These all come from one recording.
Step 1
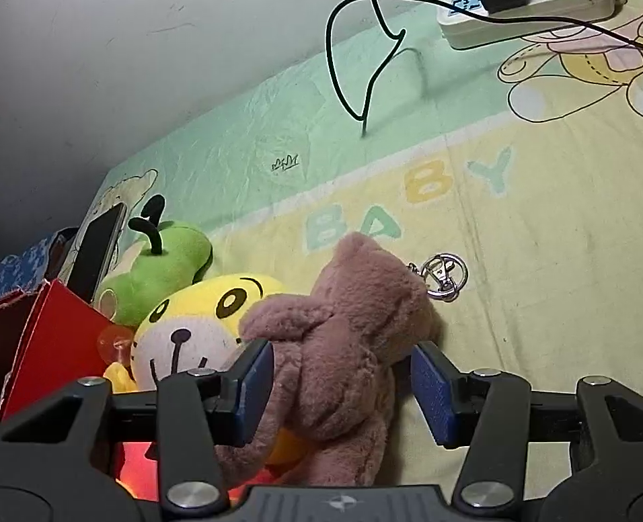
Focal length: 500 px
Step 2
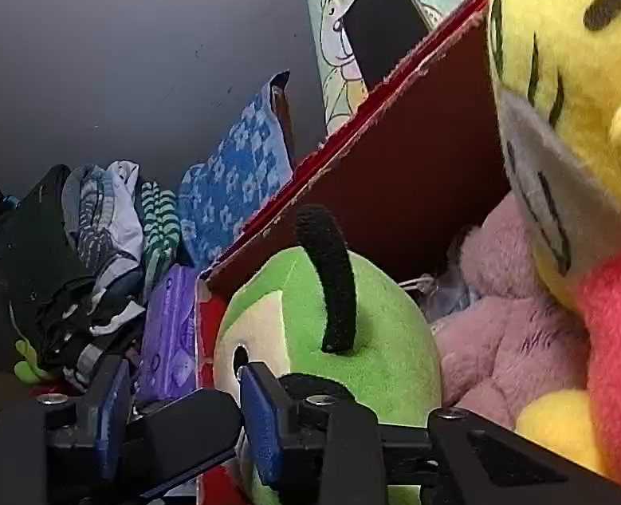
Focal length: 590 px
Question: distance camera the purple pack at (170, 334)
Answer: 58 cm, roughly.

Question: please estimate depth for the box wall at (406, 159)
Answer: The box wall at (406, 159) sits about 25 cm away.

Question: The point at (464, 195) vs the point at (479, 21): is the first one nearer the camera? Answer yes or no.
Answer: no

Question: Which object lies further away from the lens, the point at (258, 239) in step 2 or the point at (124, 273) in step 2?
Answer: It's the point at (124, 273) in step 2.

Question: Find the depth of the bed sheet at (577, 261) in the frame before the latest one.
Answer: Around 25 cm.

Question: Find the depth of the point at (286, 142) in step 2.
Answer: Depth: 60 cm.

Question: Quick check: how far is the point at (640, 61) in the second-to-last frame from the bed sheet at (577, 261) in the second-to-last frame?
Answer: About 18 cm.

